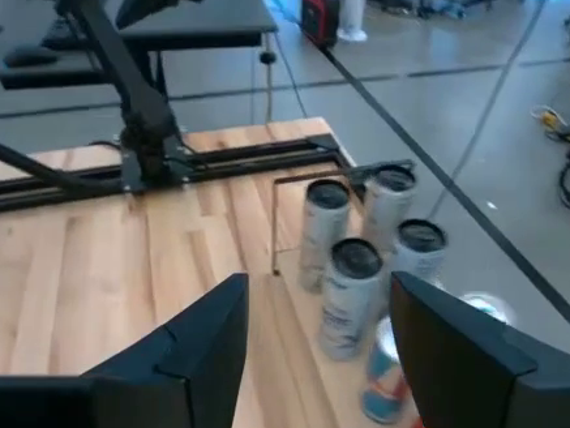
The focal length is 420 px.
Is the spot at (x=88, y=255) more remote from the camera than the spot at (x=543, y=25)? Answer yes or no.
No
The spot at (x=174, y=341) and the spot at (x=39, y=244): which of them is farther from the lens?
The spot at (x=39, y=244)
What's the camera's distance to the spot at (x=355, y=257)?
Roughly 43.6 cm
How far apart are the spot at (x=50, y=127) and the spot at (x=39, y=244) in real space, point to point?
Roughly 197.3 cm
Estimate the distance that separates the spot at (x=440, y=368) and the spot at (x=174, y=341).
Roughly 5.0 cm
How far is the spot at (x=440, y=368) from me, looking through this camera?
Roughly 8.0 cm
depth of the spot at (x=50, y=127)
Roughly 236.3 cm
